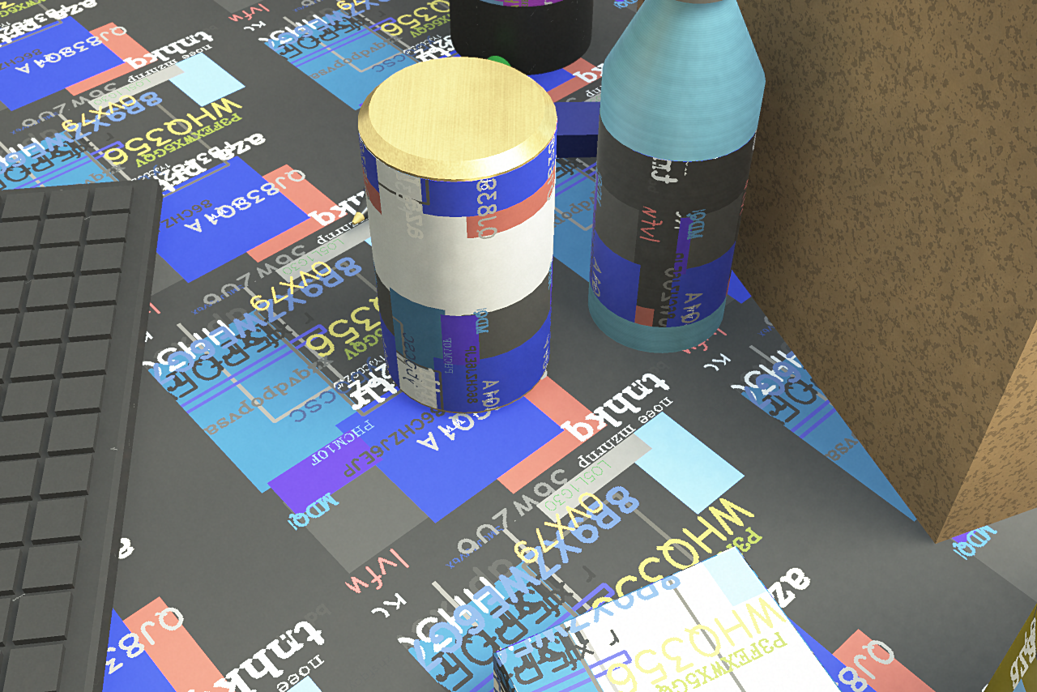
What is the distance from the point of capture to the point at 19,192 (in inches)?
20.92

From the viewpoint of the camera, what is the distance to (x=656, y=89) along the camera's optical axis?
400 mm

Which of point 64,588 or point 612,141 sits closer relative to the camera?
point 64,588

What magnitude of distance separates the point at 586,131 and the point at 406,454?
197 mm

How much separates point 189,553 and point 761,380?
227 mm

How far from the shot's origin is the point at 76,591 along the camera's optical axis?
1.286 ft

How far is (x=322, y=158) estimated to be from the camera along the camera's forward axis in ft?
1.87

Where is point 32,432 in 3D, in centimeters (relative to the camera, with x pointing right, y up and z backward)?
(-17.7, -3.1, -43.4)

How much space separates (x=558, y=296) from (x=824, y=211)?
0.402 feet

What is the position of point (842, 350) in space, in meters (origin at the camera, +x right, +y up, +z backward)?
(0.121, -0.002, -0.447)

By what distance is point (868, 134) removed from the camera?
39.4cm

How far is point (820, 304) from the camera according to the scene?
1.489 feet

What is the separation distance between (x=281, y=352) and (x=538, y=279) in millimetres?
121

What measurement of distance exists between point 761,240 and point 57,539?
0.29 metres

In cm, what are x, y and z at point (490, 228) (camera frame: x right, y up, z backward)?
(-0.9, 3.9, -39.1)

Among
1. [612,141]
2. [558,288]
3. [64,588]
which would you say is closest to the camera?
[64,588]

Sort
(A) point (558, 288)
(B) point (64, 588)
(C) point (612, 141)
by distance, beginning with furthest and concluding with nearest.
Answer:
(A) point (558, 288) > (C) point (612, 141) > (B) point (64, 588)

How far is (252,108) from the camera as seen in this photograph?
0.60m

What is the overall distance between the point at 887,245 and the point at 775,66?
0.276 ft

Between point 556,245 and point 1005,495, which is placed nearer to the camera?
point 1005,495

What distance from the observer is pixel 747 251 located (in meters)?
0.50

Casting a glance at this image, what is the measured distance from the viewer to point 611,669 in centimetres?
35.5
